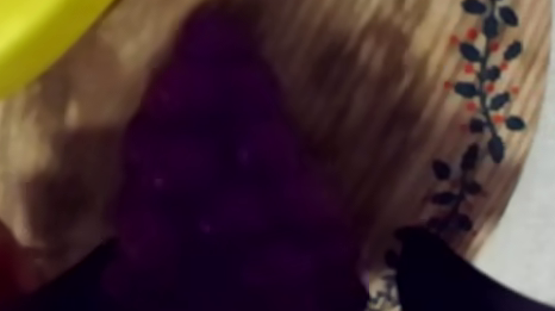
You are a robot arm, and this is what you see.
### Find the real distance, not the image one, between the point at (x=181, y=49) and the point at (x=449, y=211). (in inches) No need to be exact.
roughly 4 inches

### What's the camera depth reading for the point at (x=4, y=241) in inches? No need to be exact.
roughly 5 inches

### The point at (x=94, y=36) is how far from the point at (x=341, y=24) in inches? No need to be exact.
roughly 3 inches

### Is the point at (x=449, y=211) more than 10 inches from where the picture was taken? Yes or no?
no

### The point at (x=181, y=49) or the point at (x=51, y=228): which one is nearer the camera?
the point at (x=181, y=49)

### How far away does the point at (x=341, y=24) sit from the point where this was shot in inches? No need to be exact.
roughly 5 inches

